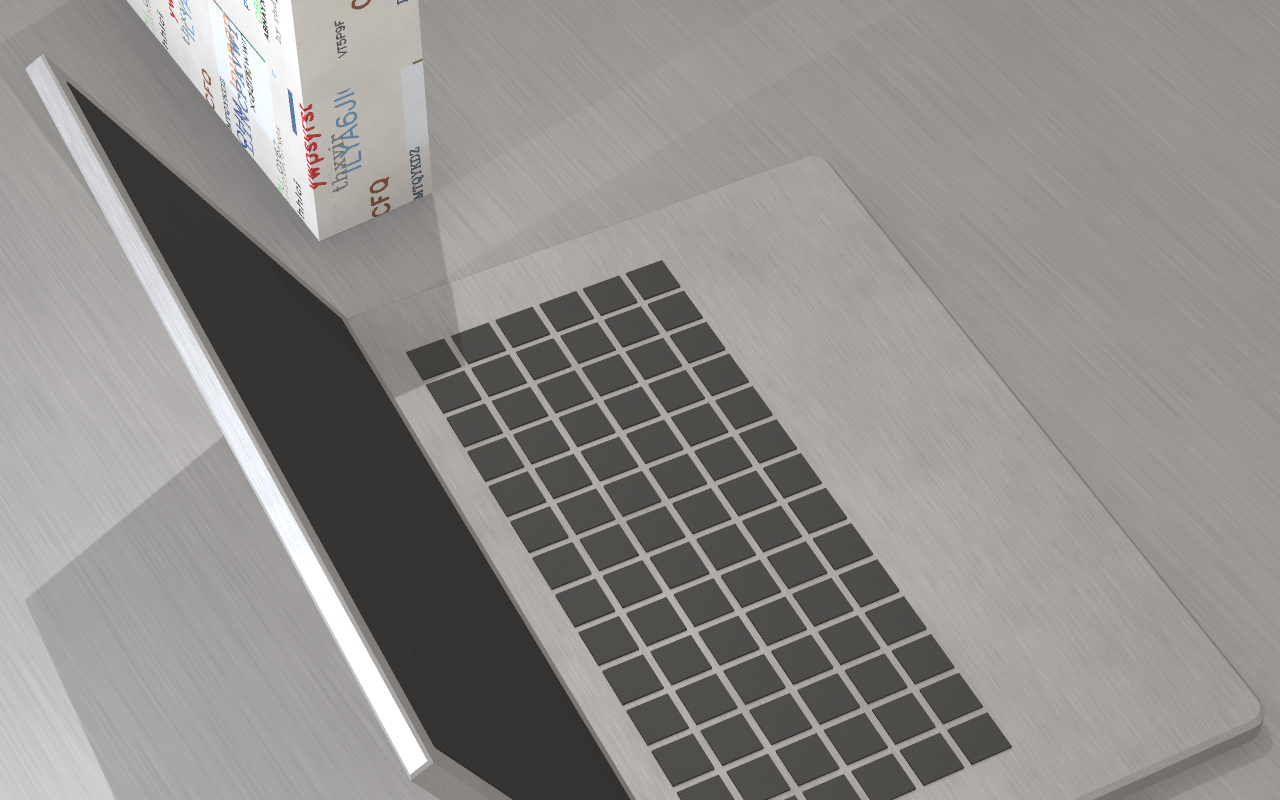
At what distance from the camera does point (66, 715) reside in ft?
3.259

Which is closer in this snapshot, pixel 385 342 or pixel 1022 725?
pixel 1022 725

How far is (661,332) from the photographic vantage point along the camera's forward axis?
1.101 metres

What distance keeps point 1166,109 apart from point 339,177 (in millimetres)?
354

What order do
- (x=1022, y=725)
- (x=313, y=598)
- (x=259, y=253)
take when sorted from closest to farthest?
(x=313, y=598) < (x=1022, y=725) < (x=259, y=253)

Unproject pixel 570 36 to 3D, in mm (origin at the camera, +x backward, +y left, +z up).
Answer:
(-1237, 30, 159)

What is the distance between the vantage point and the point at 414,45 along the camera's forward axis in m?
1.108

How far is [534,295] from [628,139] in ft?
0.362

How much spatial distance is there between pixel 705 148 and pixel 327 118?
170mm

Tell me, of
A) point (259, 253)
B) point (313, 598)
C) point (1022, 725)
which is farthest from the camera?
point (259, 253)

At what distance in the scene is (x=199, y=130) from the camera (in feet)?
3.924

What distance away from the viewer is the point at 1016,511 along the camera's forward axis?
3.412ft

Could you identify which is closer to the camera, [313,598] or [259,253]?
[313,598]

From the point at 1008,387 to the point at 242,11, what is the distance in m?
0.334

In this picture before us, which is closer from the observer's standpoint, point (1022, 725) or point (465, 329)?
point (1022, 725)

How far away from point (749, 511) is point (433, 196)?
220 millimetres

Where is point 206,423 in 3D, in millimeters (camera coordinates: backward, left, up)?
(-1085, 166, -9)

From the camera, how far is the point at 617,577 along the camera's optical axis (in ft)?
3.340

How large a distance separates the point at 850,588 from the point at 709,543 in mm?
54

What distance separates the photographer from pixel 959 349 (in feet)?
3.591

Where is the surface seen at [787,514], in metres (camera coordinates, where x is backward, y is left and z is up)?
(-1.039, -0.054, -0.042)

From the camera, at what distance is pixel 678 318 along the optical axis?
3.623ft

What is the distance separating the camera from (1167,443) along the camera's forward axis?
107.8cm
